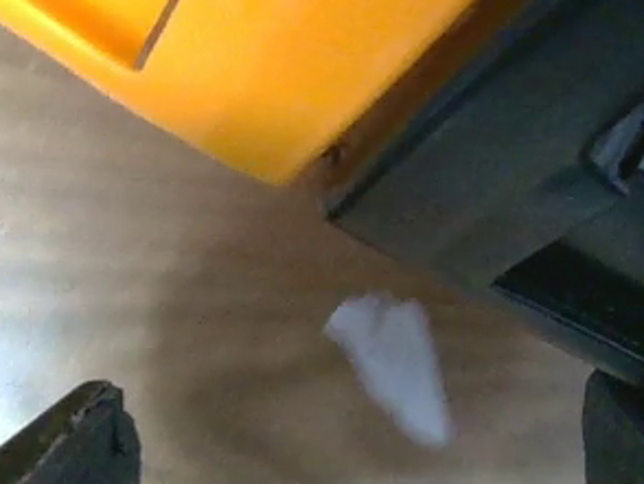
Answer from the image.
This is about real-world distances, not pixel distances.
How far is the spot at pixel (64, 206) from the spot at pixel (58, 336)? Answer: 1.6 cm
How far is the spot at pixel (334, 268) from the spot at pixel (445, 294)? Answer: 1.5 cm
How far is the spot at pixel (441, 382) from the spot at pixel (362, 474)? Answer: 1.6 cm
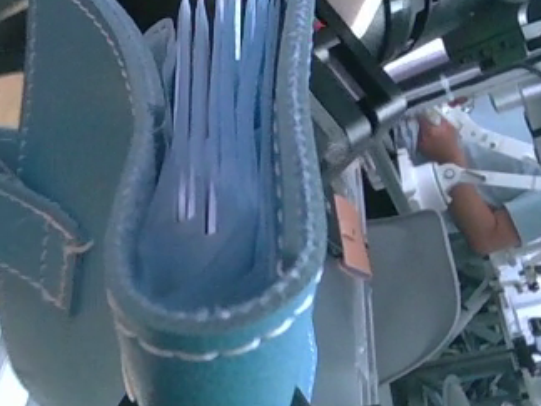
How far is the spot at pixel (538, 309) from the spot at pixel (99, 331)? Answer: 432.1 cm
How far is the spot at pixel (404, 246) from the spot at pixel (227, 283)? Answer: 106.6 cm
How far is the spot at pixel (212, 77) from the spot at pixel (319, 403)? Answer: 65.5 cm
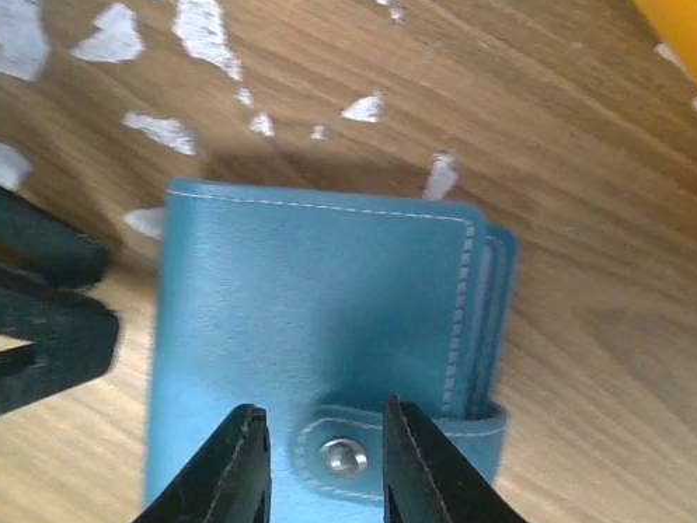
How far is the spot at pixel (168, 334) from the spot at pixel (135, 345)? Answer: 2.9 cm
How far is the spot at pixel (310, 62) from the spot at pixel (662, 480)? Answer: 13.0 cm
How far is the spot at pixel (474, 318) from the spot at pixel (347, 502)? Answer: 4.9 cm
